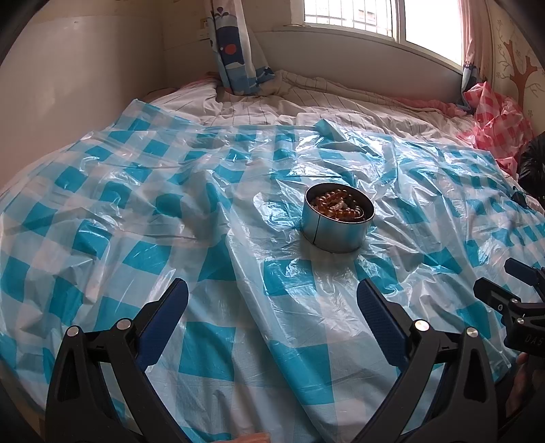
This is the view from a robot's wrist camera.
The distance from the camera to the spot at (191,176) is 37 centimeters.
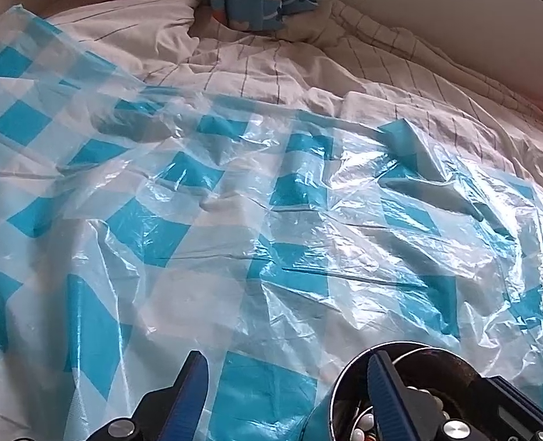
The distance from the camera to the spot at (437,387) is 17 centimeters.
